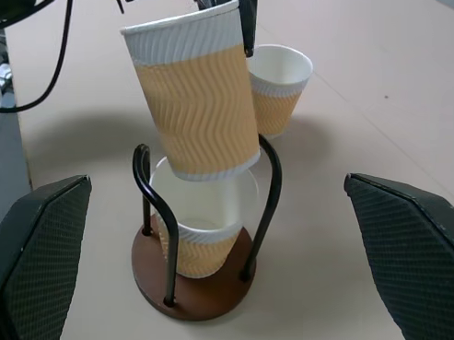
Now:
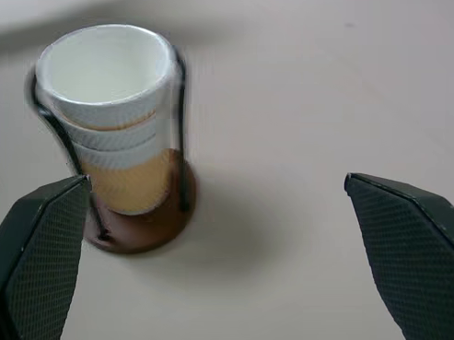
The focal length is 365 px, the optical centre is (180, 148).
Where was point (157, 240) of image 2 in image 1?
[218, 309]
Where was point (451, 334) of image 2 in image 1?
on the gripper
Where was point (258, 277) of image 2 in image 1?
out of view
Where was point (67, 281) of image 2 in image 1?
on the gripper
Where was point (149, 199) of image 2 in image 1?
[214, 269]
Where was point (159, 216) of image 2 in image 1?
[220, 284]
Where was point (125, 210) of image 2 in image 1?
[190, 277]
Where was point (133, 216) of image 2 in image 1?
[195, 282]
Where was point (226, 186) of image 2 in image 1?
[280, 258]
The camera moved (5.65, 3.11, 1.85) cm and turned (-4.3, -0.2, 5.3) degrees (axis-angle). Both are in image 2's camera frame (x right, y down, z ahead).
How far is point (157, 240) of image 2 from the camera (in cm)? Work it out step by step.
Same point in image 1: (218, 309)
Lens distortion: small
Corrected for the turn = (218, 309) rotated by (4.3, 0.2, -5.3) degrees = (231, 273)
Parallax in x = 231 - 157 = 74 px
Pixels from centre = 231 - 180 = 51 px
Depth = (focal length * move right - pixels from centre * move ahead) / parallax = (365 * 5.65 - 51 * 1.85) / 74 = (2062.25 - 94.35) / 74 = 1967.9 / 74 = 26.6 cm
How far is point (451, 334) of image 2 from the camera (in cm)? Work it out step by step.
Same point in image 1: it moves with the camera, so can't triangulate
Estimated depth ≈ 6.4 cm
